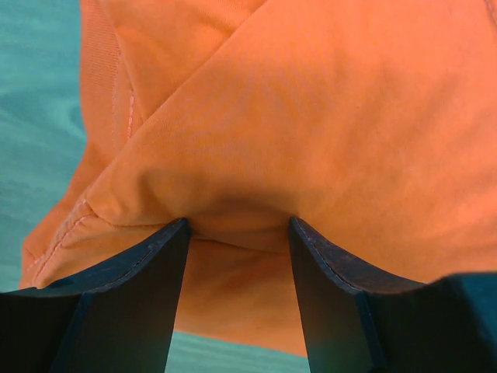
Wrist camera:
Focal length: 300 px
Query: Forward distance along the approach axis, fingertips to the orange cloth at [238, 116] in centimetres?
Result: Around 3.1 cm.
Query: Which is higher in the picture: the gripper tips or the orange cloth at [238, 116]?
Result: The orange cloth at [238, 116].
